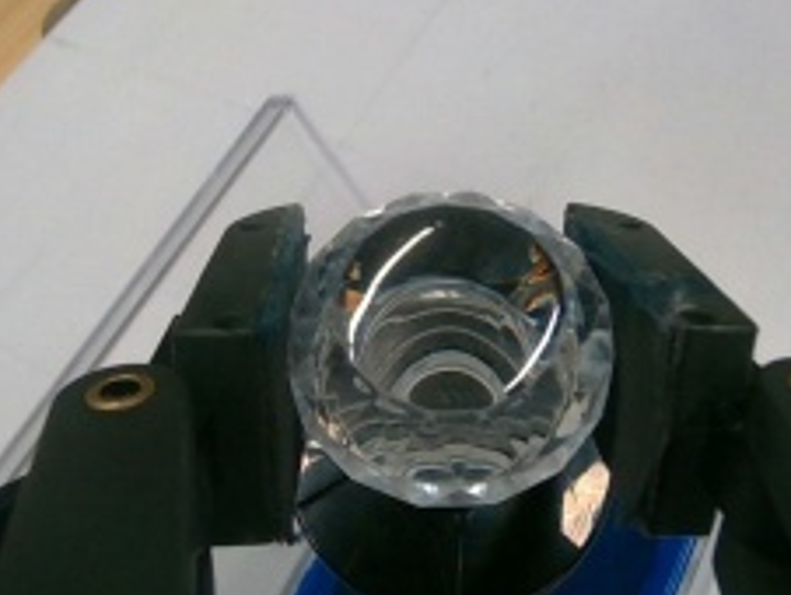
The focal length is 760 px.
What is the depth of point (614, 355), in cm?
9.4
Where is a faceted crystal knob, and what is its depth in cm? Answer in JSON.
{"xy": [425, 288], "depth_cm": 10.1}
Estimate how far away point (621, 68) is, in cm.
27.0
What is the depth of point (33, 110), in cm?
30.2
